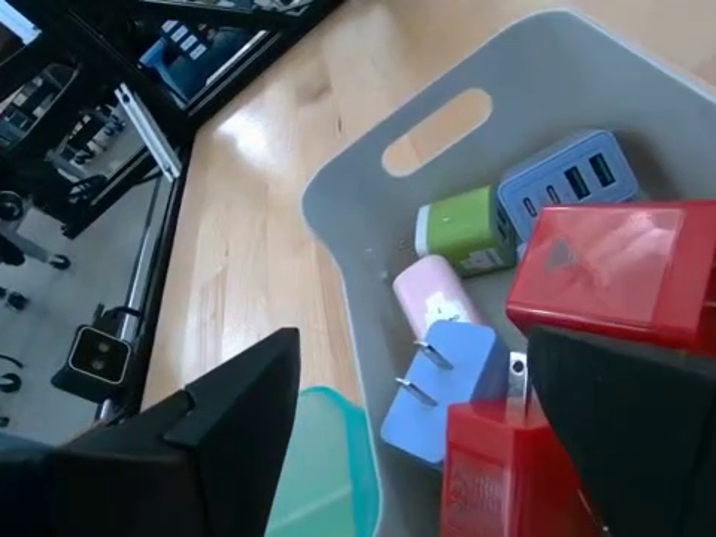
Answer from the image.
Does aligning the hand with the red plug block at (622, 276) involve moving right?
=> Yes.
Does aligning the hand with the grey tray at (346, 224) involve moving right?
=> No.
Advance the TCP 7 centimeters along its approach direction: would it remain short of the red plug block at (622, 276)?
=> No.
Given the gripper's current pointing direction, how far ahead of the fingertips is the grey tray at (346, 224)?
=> Approximately 13.1 centimeters.
